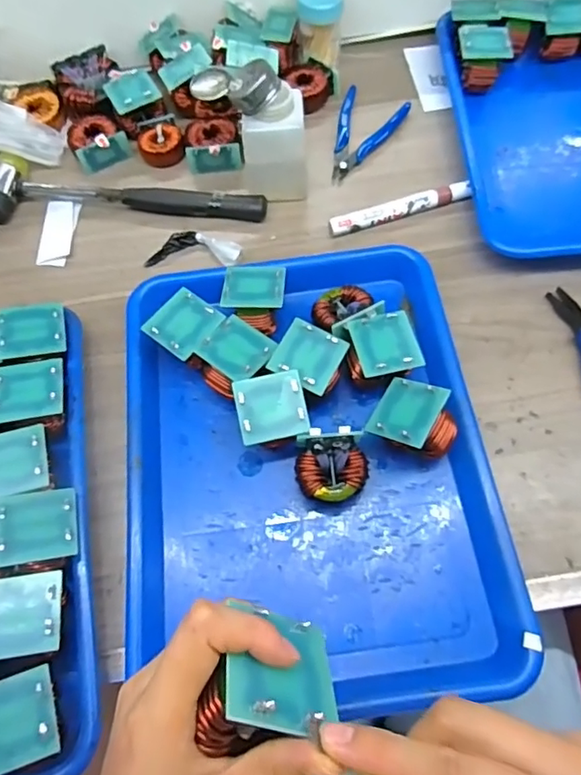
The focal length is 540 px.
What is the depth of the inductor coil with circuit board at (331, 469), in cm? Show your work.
Edge pixels: (339, 427), (339, 503)
Physical size ≈ 5.3 cm
Size in pixels = 503 - 427 = 76 px
Distance from the camera = focal length * physical size / size in pixels = 540 * 5.3 / 76 = 37.7 cm
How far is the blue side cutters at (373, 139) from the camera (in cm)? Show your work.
Edge pixels: (356, 90), (332, 174)
Physical size ≈ 8.7 cm
Size in pixels = sqrt((356 - 332)^2 + (174 - 90)^2) = 87 px
Distance from the camera = focal length * physical size / size in pixels = 540 * 8.7 / 87 = 54.0 cm
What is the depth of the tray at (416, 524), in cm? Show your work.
Edge pixels: (345, 250), (345, 720)
Physical size ≈ 33.2 cm
Size in pixels = 720 - 250 = 470 px
Distance from the camera = focal length * physical size / size in pixels = 540 * 33.2 / 470 = 38.1 cm
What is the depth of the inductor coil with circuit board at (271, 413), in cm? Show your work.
Edge pixels: (236, 415), (305, 400)
Physical size ≈ 5.0 cm
Size in pixels = sqrt((305 - 236)^2 + (415 - 400)^2) = 71 px
Distance from the camera = focal length * physical size / size in pixels = 540 * 5.0 / 71 = 38.0 cm
